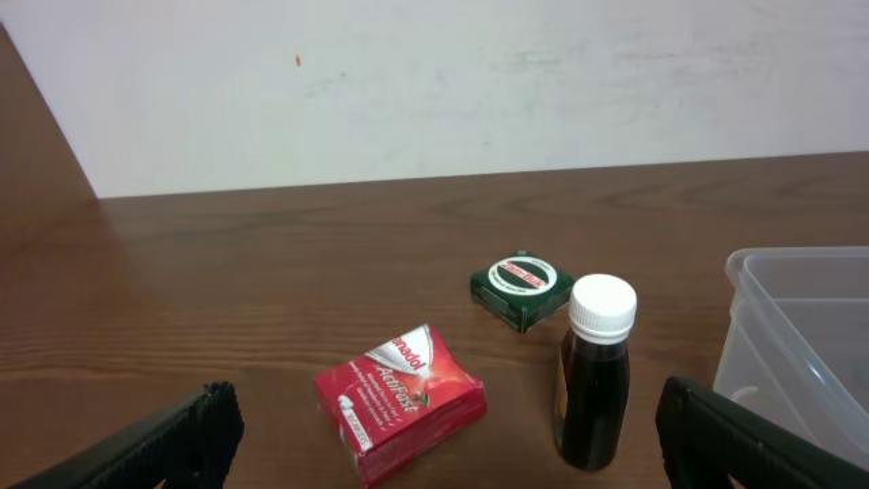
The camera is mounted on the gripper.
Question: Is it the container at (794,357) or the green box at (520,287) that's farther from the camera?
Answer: My answer is the green box.

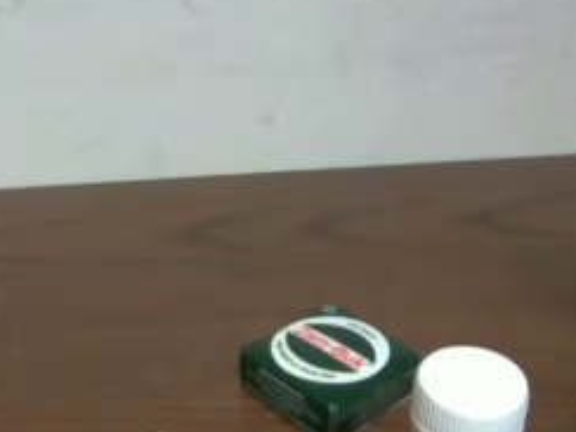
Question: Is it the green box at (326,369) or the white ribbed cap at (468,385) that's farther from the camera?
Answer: My answer is the green box.

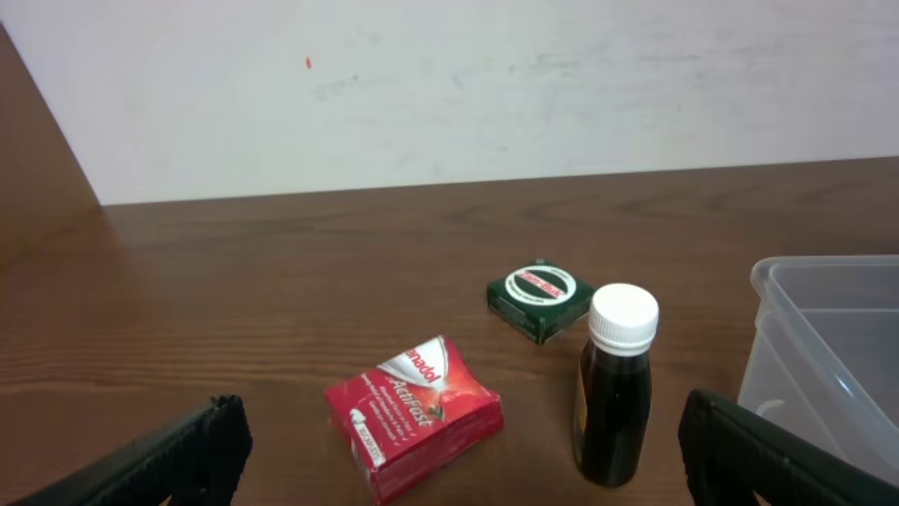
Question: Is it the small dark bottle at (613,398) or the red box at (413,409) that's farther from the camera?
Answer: My answer is the red box.

